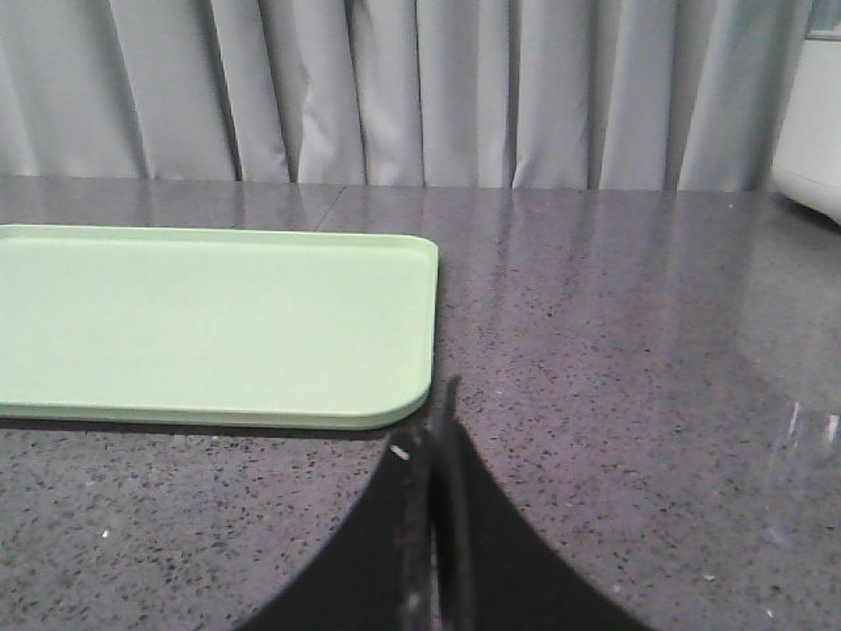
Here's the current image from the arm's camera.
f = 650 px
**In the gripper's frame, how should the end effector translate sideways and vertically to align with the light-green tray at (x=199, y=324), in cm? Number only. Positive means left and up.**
(13.4, -7.8)

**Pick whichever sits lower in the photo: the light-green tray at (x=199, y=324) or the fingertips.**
the fingertips

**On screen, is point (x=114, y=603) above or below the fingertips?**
below

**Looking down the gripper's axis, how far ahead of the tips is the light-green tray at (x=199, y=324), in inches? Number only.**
10.2

